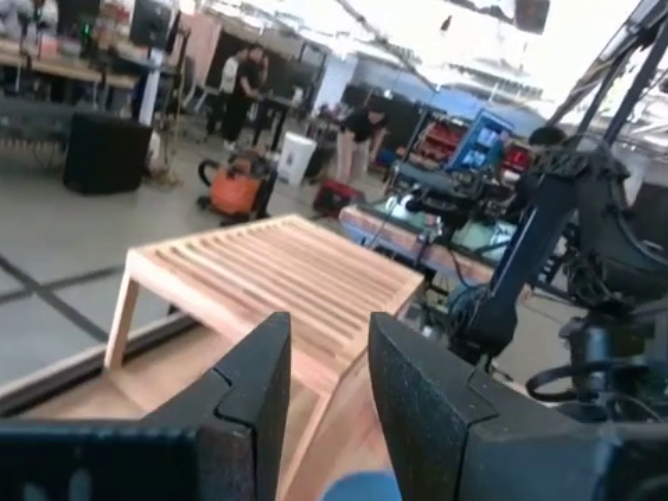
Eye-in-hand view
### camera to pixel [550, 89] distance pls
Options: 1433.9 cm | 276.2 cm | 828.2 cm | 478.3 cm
478.3 cm

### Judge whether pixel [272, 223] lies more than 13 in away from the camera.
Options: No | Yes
Yes

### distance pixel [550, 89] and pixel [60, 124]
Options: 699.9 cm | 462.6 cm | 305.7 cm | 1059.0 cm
462.6 cm

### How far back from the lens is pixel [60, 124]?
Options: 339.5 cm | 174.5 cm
339.5 cm

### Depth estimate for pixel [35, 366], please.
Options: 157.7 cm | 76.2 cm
157.7 cm

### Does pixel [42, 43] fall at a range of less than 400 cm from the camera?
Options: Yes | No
Yes

